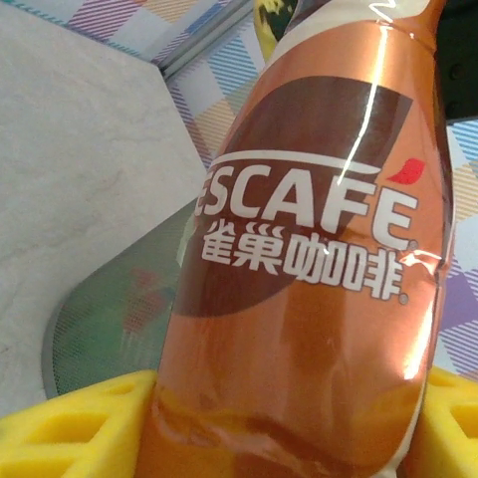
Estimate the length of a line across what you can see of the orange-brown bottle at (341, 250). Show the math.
Actual span: about 4.6 cm
Opposite edges: (196, 216), (444, 275)
Apparent span = sqrt((444 - 196)^2 + (275 - 216)^2) = 255 px
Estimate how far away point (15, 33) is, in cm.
49.8
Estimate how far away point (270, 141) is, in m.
0.069
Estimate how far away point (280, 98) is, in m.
0.071
